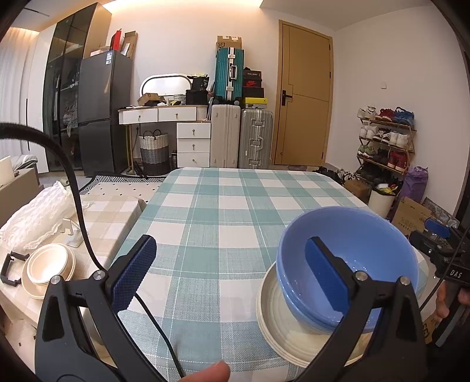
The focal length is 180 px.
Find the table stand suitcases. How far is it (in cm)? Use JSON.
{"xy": [256, 139], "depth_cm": 228.3}
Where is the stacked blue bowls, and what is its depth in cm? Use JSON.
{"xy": [361, 255], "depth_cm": 22.5}
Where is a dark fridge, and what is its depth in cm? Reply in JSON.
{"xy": [102, 111], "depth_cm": 175.8}
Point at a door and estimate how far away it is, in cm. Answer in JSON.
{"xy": [305, 97], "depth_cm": 264.6}
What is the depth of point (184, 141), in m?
2.202
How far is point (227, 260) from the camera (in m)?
0.350
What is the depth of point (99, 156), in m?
2.000
